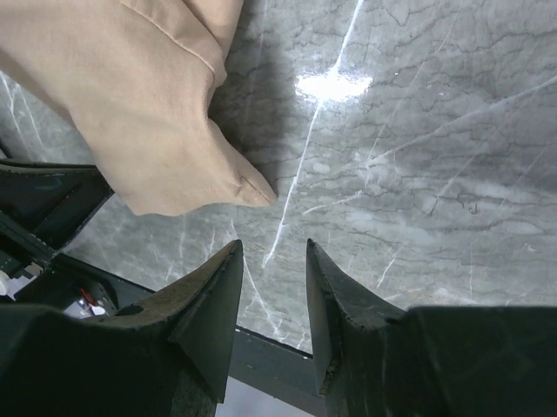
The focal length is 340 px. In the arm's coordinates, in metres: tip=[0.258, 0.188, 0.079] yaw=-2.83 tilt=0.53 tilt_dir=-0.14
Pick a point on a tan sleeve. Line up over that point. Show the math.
Tan sleeve: pixel (130, 69)
Where the gripper would land: (332, 175)
Offset right in the image ≈ -0.089 m
Offset up in the image ≈ 0.059 m
Image right, in the arm's axes = (cos(yaw), sin(yaw)) = (cos(-2.83), sin(-2.83)) = (-0.952, -0.307)
Image up, in the arm's axes = (-sin(yaw), cos(yaw)) = (0.307, -0.952)
Move = offset right * image right + offset up * image up = -0.089 * (-0.952, -0.307) + 0.059 * (0.307, -0.952) = (0.103, -0.029) m
New position = tip + move = (0.258, 0.188) + (0.103, -0.029) = (0.361, 0.159) m
Length of the move = sqrt(0.103^2 + (-0.029)^2) = 0.107 m
Already lined up (within 0.02 m)? 0.107 >= 0.02, so no
